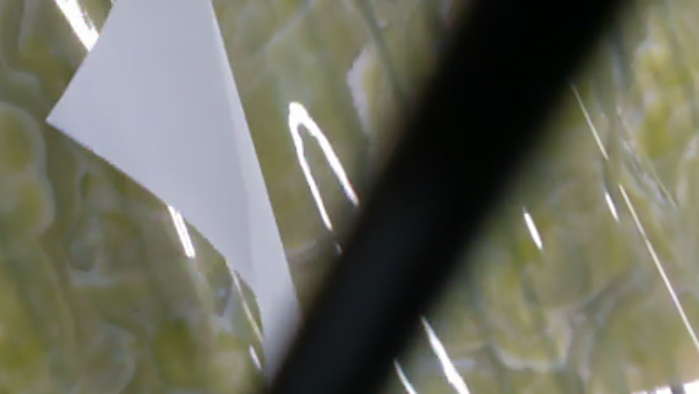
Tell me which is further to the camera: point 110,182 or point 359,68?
point 359,68

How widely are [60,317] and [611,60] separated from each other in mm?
417

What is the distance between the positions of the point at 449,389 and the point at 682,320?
0.584ft

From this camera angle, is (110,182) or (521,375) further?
(521,375)

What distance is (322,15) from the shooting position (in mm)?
537

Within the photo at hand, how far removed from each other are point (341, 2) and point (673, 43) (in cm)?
24.1

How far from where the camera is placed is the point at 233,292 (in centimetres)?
53.1

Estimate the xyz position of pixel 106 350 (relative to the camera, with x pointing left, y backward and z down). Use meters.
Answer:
(0.160, -0.514, 0.101)

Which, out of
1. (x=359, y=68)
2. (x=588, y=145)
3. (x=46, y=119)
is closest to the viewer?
(x=46, y=119)

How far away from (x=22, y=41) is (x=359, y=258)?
0.264 m

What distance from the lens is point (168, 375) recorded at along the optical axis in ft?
1.718

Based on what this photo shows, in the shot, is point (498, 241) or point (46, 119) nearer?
point (46, 119)

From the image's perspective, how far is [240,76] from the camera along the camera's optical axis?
1.720 ft

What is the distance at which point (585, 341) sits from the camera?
23.23 inches

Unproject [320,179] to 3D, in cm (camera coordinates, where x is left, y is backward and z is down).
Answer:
(2.0, -54.2, -1.2)

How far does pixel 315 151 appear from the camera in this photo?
0.540 metres

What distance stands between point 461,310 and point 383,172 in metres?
0.112

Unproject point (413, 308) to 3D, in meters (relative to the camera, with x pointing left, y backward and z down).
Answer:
(-0.045, -0.566, 0.078)

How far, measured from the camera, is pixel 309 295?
1.783ft

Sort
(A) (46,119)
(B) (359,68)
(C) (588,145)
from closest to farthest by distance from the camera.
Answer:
1. (A) (46,119)
2. (B) (359,68)
3. (C) (588,145)

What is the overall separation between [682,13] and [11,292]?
501mm

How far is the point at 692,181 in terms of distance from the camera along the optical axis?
60.1 cm

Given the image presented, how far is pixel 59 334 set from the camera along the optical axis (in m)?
0.507
